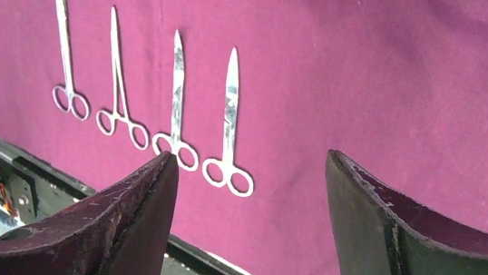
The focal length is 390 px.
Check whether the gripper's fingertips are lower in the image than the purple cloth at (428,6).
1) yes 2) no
1)

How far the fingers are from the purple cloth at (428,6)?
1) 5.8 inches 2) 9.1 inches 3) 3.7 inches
1)

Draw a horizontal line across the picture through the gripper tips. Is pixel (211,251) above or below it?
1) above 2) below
2)

